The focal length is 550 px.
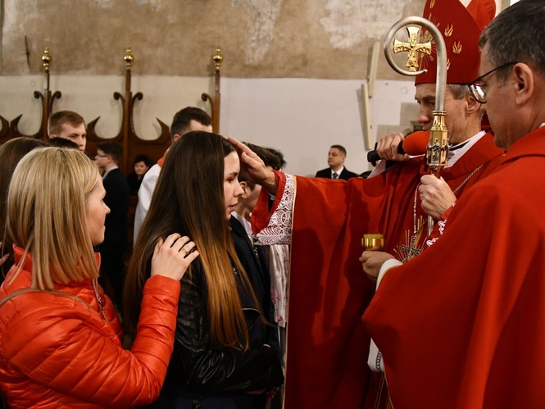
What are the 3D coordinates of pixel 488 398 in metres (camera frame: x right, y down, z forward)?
(0.46, 0.41, 1.18)

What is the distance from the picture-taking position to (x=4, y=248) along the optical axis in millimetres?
1832

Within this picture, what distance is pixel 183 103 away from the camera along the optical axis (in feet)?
25.8

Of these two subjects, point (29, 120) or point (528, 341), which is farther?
point (29, 120)

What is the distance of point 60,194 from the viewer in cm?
154

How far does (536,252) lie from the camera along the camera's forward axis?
1118mm

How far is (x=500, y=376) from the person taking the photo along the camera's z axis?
118 centimetres

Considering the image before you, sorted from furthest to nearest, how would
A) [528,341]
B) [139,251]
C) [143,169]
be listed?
1. [143,169]
2. [139,251]
3. [528,341]

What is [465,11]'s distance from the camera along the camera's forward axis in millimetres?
2018

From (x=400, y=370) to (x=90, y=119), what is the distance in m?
7.45

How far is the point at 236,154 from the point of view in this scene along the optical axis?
81.3 inches

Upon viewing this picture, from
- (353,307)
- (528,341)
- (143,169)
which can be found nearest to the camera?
(528,341)

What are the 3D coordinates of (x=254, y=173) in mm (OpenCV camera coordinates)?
(-73, -126, 2242)

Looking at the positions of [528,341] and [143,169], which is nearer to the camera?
[528,341]

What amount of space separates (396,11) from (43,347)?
7182 mm

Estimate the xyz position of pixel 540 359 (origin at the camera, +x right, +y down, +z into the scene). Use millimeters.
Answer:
(540, 312, 1121)

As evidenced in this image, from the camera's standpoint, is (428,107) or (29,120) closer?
(428,107)

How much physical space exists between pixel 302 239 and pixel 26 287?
1132 mm

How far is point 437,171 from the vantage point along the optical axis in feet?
5.75

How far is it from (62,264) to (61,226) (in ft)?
0.34

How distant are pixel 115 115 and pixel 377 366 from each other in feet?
22.6

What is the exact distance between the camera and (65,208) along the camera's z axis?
1.54 meters

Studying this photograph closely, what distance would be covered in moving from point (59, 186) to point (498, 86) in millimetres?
1174
